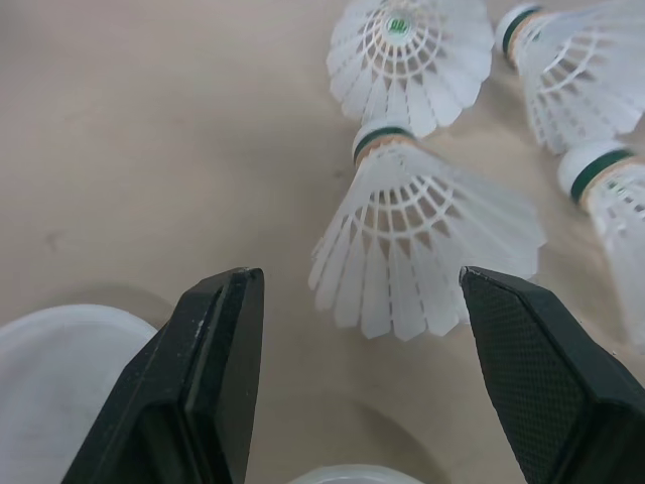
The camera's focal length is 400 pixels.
Query: What's farther from the viewpoint: the spot at (x=46, y=444) or the spot at (x=594, y=280)?
Result: The spot at (x=594, y=280)
